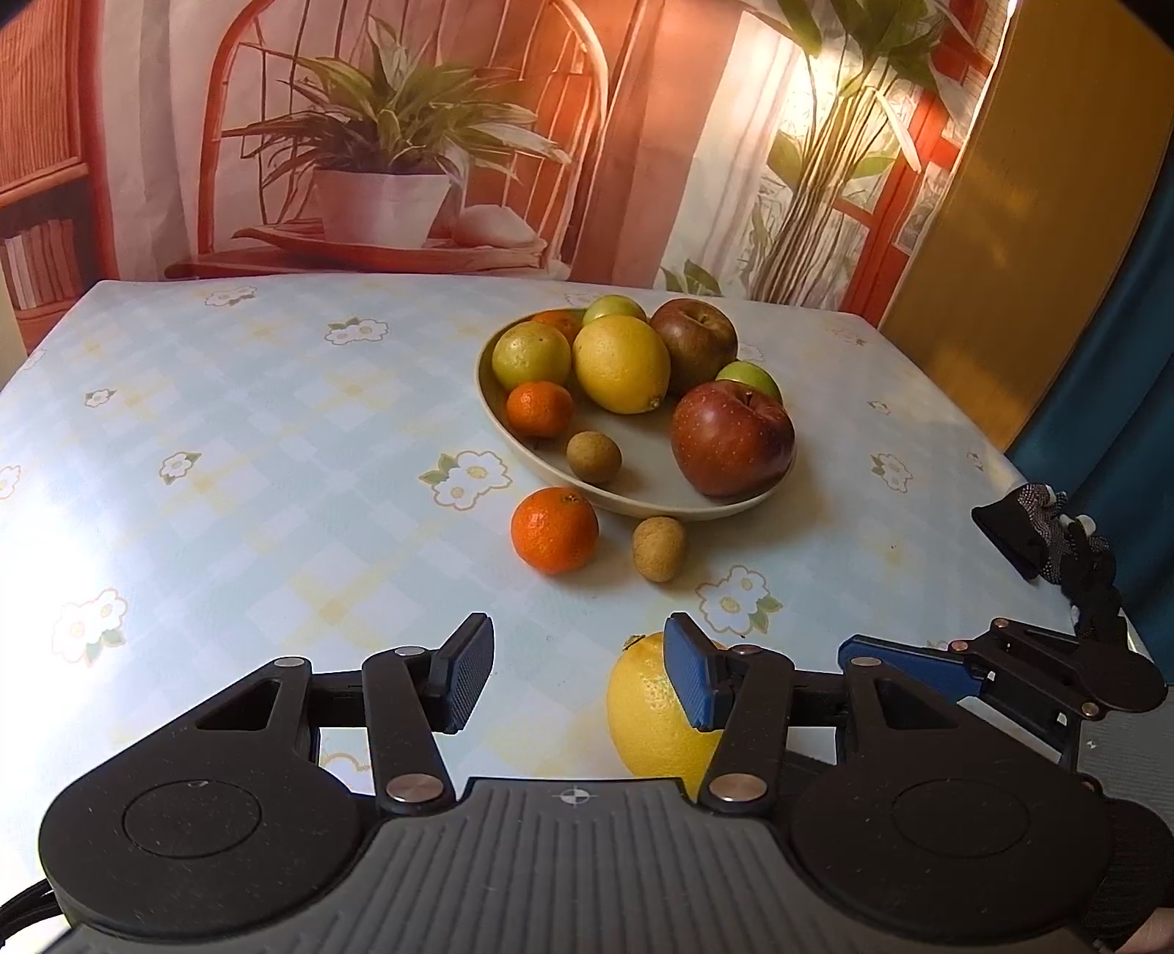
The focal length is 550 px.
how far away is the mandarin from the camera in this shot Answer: 227 millimeters
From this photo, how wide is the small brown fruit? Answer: 25 millimeters
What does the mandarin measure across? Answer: 38 millimeters
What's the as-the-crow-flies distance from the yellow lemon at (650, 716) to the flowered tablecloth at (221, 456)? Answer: 250 millimeters
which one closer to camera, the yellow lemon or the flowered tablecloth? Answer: The yellow lemon
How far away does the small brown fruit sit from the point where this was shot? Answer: 240 millimeters
